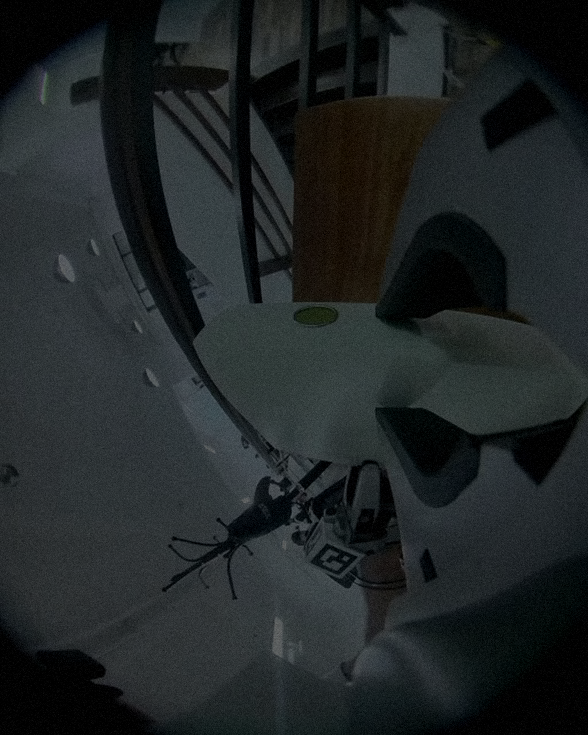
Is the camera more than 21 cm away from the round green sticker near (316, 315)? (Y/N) N.
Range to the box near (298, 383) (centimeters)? 10.5 cm.
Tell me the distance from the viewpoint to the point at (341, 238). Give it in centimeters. The camera is 24.3 cm from the point at (341, 238).
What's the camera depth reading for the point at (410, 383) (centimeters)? I'd estimate 8.8 cm.
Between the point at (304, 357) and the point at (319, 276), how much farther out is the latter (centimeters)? Just about 23.1 cm.
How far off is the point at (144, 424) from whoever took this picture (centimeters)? 328.6 cm or so.
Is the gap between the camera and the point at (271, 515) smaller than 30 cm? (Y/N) N.
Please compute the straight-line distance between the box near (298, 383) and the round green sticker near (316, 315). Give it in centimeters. Around 4.2 cm, point to point.
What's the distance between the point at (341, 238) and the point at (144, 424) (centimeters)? I get 501.4 cm.
